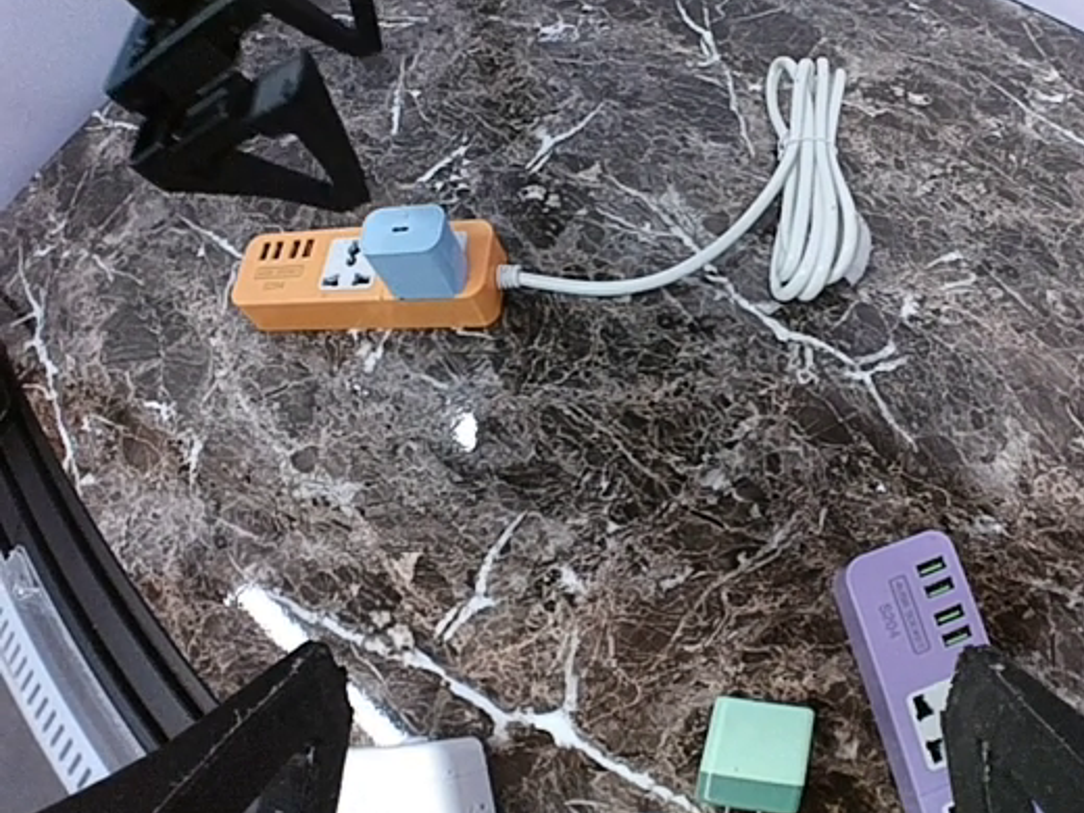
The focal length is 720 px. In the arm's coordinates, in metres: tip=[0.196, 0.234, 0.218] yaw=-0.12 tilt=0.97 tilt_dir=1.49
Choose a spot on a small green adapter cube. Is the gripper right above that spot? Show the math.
Small green adapter cube: pixel (757, 749)
Where the gripper would land: (684, 703)
Gap right in the image ≈ 0.029 m
Gap up in the image ≈ -0.020 m
Image right, in the arm's axes = (cos(yaw), sin(yaw)) = (cos(-0.12), sin(-0.12)) = (0.993, -0.120)
Image up, in the arm's axes = (-sin(yaw), cos(yaw)) = (0.120, 0.993)
Move = gap right * image right + gap up * image up = 0.029 * (0.993, -0.120) + (-0.020) * (0.120, 0.993) = (0.026, -0.023) m
Goal = tip + move = (0.196, 0.234) + (0.026, -0.023) = (0.222, 0.211) m
Length of the move = sqrt(0.026^2 + (-0.023)^2) = 0.035 m
Lined up (within 0.02 m)? 0.035 >= 0.02, so no
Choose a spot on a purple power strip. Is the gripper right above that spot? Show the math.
Purple power strip: pixel (905, 601)
Where the gripper would land: (684, 703)
Gap right in the image ≈ 0.090 m
Gap up in the image ≈ 0.035 m
Image right, in the arm's axes = (cos(yaw), sin(yaw)) = (cos(-0.12), sin(-0.12)) = (0.993, -0.120)
Image up, in the arm's axes = (-sin(yaw), cos(yaw)) = (0.120, 0.993)
Move = gap right * image right + gap up * image up = 0.090 * (0.993, -0.120) + 0.035 * (0.120, 0.993) = (0.094, 0.024) m
Goal = tip + move = (0.196, 0.234) + (0.094, 0.024) = (0.290, 0.258) m
Length of the move = sqrt(0.094^2 + 0.024^2) = 0.097 m
Lined up (within 0.02 m)? 0.097 >= 0.02, so no
